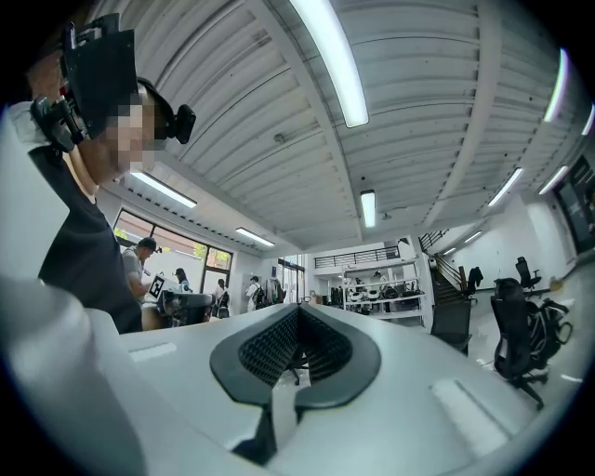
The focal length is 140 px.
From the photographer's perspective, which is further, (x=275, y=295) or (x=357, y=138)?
(x=275, y=295)

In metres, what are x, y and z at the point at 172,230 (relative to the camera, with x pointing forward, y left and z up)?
(2.916, 3.350, 0.125)

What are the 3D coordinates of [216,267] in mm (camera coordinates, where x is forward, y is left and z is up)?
(3967, 2654, -1022)

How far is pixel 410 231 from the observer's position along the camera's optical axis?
3384 mm

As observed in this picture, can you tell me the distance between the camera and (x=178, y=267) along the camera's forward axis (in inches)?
118.25

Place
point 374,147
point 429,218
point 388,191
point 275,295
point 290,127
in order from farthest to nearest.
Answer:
point 275,295
point 429,218
point 388,191
point 374,147
point 290,127

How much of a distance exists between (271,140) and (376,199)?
2.094 m

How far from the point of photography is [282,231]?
3619 millimetres

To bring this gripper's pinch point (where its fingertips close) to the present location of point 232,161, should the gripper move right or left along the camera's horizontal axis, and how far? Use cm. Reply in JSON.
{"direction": "left", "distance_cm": 90.1}

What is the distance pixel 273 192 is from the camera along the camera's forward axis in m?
2.290

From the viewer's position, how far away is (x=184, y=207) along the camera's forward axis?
2550 millimetres

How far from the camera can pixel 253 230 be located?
3.685m

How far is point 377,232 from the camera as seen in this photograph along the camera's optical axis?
151.66 inches

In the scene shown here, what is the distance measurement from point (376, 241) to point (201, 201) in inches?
177.40

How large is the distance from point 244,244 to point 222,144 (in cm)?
383.3

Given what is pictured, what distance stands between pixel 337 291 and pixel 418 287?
5.008 m

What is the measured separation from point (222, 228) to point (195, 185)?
1.943m

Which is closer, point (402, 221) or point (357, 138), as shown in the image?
point (357, 138)

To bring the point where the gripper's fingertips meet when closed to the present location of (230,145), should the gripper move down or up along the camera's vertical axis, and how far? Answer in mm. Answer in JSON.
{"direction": "up", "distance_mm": 1135}

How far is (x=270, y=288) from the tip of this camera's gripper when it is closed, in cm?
562.9

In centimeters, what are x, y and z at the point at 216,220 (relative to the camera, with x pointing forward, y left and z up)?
(316.5, 209.3, 34.9)

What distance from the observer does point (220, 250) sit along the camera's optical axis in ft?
13.885

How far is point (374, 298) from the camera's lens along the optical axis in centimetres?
292.1

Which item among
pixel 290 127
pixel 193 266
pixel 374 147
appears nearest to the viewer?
pixel 290 127

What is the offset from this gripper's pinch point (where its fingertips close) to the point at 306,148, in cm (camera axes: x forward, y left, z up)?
(141.8, -7.7, 109.2)

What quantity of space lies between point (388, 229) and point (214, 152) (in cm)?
431.1

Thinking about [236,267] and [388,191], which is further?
[236,267]
